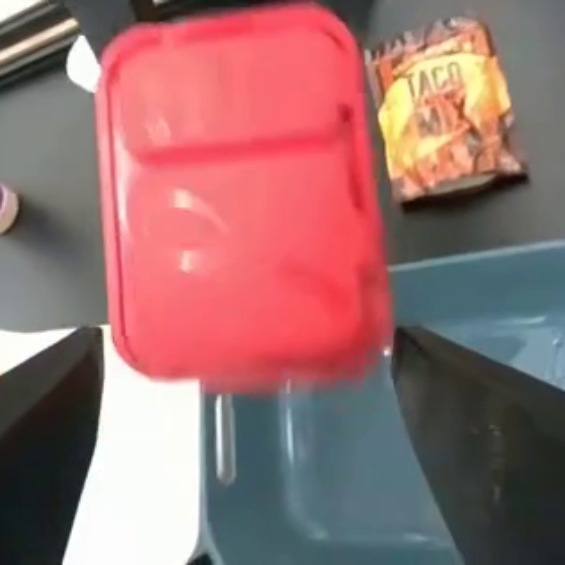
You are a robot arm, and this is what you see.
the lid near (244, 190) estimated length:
6.8 centimeters
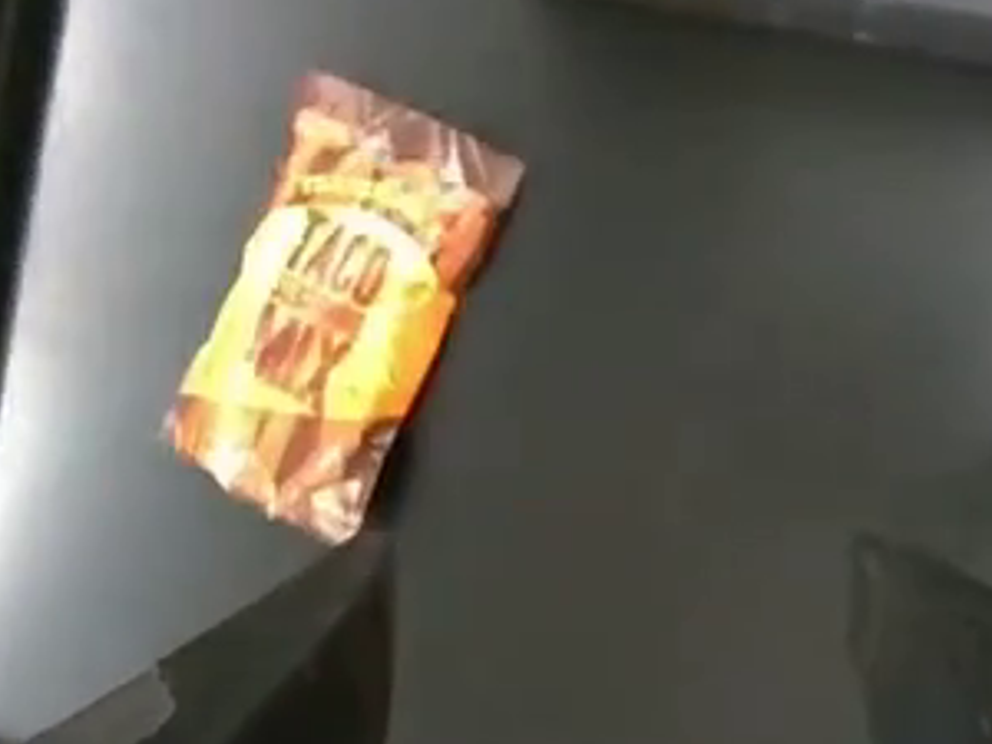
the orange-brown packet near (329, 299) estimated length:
12.5 centimeters
